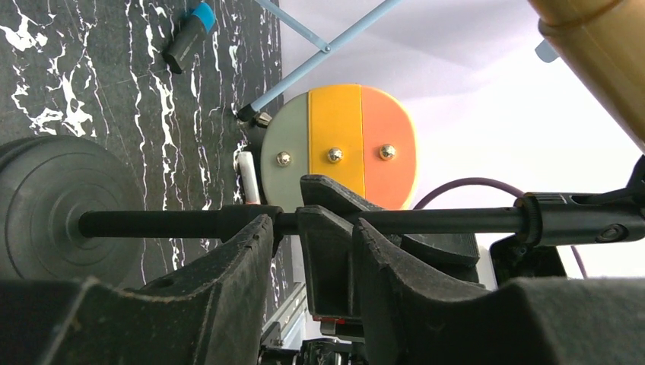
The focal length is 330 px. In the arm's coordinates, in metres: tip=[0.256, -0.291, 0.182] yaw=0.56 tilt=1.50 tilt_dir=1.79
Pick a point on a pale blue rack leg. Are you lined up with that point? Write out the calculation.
Pale blue rack leg: at (252, 108)
Spot straight below the gripper: (311, 224)
Offset right in the image: about 0.236 m, after correcting for the viewing angle (in raw pixels, the point is left of the landing spot)
Offset up in the image: about 0.227 m
Image right, in the arm's axes = (cos(yaw), sin(yaw)) = (cos(0.56), sin(0.56)) = (0.847, 0.531)
Image up, in the arm's axes = (-sin(yaw), cos(yaw)) = (-0.531, 0.847)
Move = offset right * image right + offset up * image up = 0.236 * (0.847, 0.531) + 0.227 * (-0.531, 0.847) = (0.079, 0.318) m
Goal = tip + move = (0.256, -0.291) + (0.079, 0.318) = (0.335, 0.027) m
Distance to move = sqrt(0.079^2 + 0.318^2) = 0.328 m
Lined up (within 0.02 m)? 0.328 >= 0.02, so no
